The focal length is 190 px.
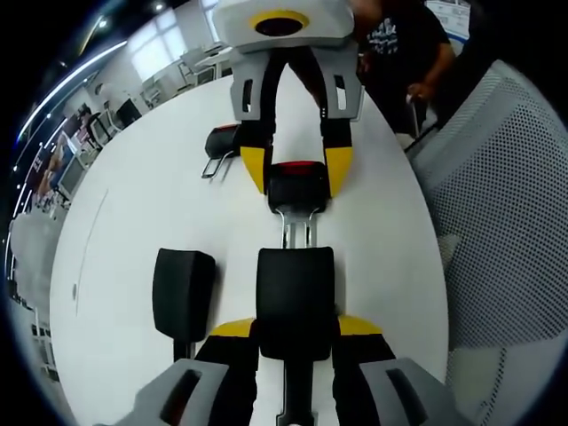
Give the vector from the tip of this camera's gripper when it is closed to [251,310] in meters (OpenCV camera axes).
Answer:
(-0.033, 0.005, 0.014)

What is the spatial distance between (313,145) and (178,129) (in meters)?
0.281

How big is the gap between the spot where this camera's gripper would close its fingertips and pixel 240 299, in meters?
0.046

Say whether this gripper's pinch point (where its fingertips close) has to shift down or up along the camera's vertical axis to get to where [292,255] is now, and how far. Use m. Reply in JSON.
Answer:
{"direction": "up", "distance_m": 0.041}

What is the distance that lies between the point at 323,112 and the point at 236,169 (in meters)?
0.115

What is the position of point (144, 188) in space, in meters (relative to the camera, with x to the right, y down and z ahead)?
(-0.221, -0.056, 0.215)

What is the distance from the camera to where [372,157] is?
0.180 m

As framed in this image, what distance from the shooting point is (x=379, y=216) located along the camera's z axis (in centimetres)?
15.0

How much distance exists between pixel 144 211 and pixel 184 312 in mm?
165

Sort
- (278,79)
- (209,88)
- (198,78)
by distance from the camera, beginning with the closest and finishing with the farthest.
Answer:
1. (278,79)
2. (209,88)
3. (198,78)

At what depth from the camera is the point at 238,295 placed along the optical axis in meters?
0.135

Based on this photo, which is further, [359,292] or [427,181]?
[427,181]

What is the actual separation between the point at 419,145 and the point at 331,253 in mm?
183

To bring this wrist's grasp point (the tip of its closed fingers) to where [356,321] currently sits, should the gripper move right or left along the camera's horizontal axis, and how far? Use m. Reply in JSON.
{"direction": "right", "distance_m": 0.031}

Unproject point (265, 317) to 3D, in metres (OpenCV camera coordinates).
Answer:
(-0.015, 0.054, 0.101)

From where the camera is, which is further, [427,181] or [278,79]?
[427,181]

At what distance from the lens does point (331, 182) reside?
15.1 cm

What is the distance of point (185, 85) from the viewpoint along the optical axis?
2.736 m

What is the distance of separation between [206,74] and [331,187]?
237.6 centimetres

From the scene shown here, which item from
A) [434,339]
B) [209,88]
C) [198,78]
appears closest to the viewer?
[434,339]

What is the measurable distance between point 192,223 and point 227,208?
41 millimetres

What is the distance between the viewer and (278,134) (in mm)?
216

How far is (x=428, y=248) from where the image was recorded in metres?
0.130

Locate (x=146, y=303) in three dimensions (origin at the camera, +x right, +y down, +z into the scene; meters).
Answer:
(-0.147, 0.080, 0.138)

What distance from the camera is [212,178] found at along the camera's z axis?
0.640 feet

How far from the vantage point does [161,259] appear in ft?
0.407

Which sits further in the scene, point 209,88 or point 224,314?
point 209,88
